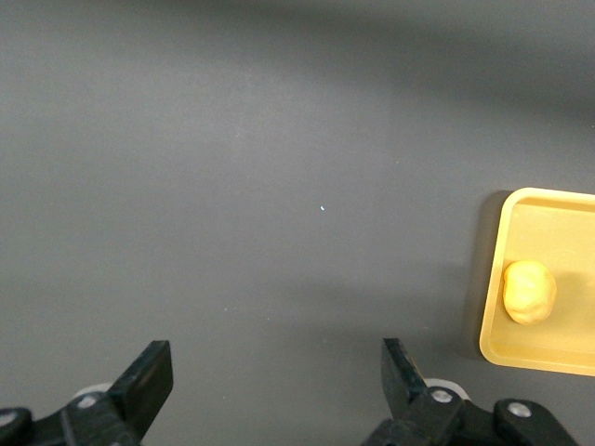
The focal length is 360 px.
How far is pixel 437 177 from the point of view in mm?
528

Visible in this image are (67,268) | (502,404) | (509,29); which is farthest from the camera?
(67,268)

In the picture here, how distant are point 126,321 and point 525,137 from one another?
26.04 inches

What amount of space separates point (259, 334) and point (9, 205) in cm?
42.9

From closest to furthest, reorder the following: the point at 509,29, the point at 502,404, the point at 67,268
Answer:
1. the point at 502,404
2. the point at 509,29
3. the point at 67,268

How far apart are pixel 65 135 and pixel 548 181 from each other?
28.26 inches

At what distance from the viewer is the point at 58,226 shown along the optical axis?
1.791 feet

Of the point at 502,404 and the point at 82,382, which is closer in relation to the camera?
the point at 502,404

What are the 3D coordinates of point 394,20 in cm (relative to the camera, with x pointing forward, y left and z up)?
(50.8, -13.4, 29.3)

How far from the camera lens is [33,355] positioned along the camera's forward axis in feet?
1.862

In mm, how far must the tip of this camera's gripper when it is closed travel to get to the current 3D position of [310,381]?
438

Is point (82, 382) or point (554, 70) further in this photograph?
point (82, 382)

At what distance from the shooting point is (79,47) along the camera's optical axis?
0.520m

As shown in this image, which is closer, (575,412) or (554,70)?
(554,70)

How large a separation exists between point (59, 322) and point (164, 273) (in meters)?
0.187

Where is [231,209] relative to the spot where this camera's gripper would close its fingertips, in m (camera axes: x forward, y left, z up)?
(0.374, 0.093, 0.088)

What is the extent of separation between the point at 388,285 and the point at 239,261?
0.228 metres

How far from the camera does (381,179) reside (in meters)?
0.530

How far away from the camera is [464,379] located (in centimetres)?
55.8

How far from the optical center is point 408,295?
0.546m

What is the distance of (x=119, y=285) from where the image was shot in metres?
0.554

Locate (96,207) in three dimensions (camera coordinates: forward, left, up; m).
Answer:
(0.542, 0.309, 0.029)

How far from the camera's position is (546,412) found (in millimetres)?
96

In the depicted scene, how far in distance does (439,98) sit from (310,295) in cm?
34.7

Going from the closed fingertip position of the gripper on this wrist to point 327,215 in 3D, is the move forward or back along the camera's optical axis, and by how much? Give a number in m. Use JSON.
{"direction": "forward", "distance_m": 0.373}

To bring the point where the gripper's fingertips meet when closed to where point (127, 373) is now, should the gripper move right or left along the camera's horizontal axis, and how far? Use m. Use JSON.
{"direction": "left", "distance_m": 0.049}

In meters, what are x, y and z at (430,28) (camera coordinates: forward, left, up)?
(0.508, -0.186, 0.283)
